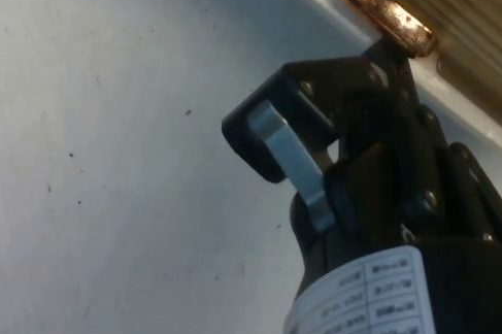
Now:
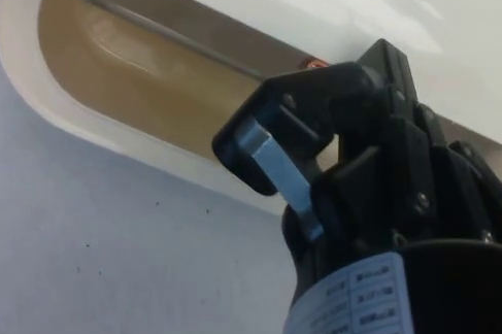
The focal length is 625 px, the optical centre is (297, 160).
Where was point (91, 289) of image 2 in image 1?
[59, 223]
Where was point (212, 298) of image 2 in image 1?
[232, 274]
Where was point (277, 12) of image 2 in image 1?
out of view
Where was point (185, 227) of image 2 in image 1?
[220, 155]
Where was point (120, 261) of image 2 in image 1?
[113, 188]
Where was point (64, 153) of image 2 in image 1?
out of view
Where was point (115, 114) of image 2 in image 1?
out of view
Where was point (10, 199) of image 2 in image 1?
out of view
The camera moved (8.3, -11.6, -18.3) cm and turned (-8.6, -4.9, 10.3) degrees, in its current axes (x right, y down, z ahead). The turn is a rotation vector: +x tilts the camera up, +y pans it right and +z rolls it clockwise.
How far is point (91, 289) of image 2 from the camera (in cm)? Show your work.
In image 1: (59, 223)
Lens distortion: small
Corrected for the turn = (59, 223) rotated by (8.6, 4.9, -10.3) degrees = (126, 164)
Disparity in y = 164 - 289 = -125 px
Pixels from centre = 164 - 160 = 4 px
Depth = (focal length * move down - pixels from centre * move ahead) / disparity = (625 * (-11.6) - 4 * (-18.3)) / (-125) = (-7250 - (-73.2)) / (-125) = -7176.8 / (-125) = 57.4 cm
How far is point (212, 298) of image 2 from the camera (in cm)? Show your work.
In image 1: (232, 274)
Lens distortion: small
Corrected for the turn = (232, 274) rotated by (8.6, 4.9, -10.3) degrees = (299, 184)
Disparity in y = 184 - 298 = -114 px
Pixels from centre = 184 - 160 = 24 px
Depth = (focal length * move down - pixels from centre * move ahead) / disparity = (625 * (-11.6) - 24 * (-18.3)) / (-114) = (-7250 - (-439.2)) / (-114) = -6810.8 / (-114) = 59.7 cm
